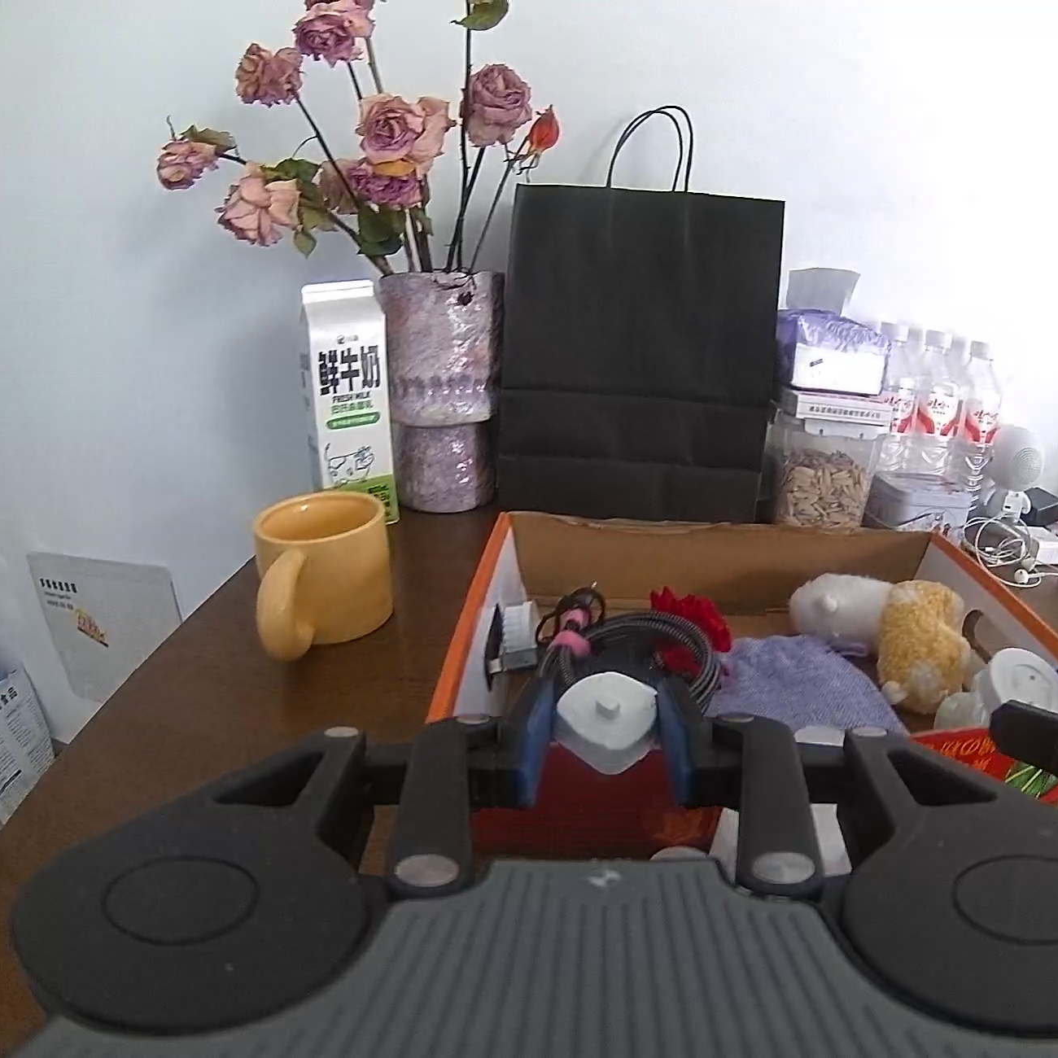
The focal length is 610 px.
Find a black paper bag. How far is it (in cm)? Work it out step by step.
Pixel: (640, 351)
Endpoints: (503, 345), (774, 361)
Apparent size = √((774 − 503)² + (361 − 345)²) = 271 px
True size ≈ 25.0 cm
Depth = focal length × true size / apparent size = 610 × 25.0 / 271 = 56.3 cm
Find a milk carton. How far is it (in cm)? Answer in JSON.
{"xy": [346, 373], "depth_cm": 48.6}
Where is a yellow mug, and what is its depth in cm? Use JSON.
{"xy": [323, 545], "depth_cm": 34.2}
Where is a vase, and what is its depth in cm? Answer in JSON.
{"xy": [440, 317], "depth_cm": 51.0}
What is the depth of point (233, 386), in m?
0.650
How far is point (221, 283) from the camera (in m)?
0.599
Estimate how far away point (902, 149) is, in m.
0.532
